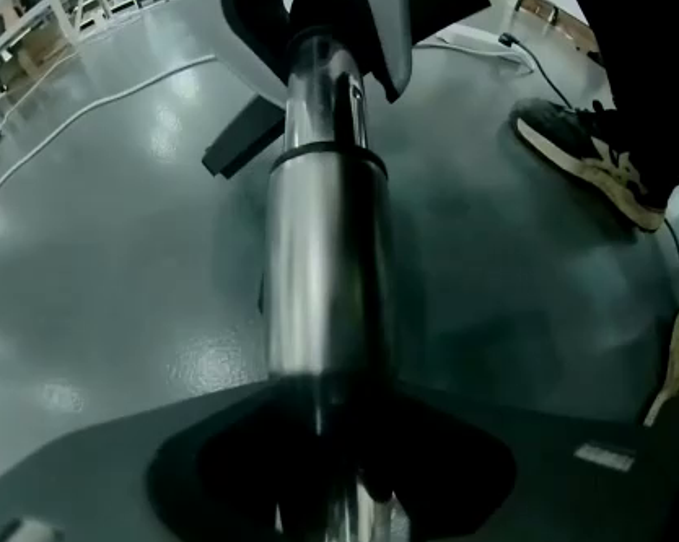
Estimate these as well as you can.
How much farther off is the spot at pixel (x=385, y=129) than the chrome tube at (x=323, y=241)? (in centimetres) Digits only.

18

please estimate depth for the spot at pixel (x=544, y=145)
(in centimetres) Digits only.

27

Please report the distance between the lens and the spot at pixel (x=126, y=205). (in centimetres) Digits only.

22

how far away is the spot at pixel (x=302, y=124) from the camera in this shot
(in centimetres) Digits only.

11

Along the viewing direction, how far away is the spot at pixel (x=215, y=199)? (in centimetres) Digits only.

22

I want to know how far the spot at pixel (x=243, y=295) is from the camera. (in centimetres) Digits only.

19

